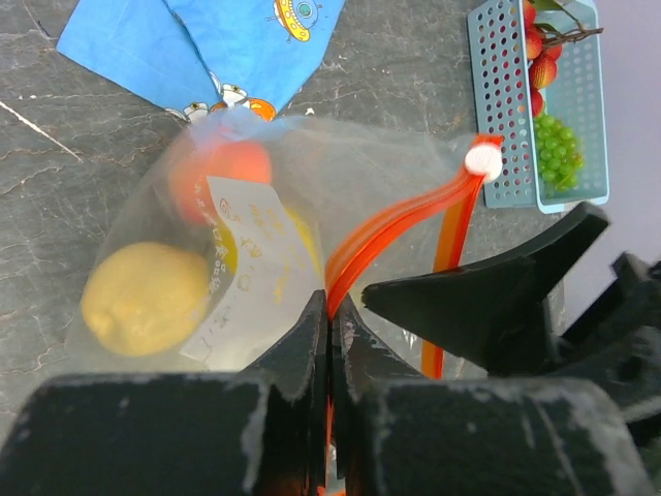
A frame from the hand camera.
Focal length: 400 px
So which is further, point (602, 169) or point (381, 128)?
point (602, 169)
Which sits in front relative to the camera, point (167, 306) or point (252, 78)?
point (167, 306)
is point (48, 154) closer than 20 centimetres to the camera
(yes/no)
no
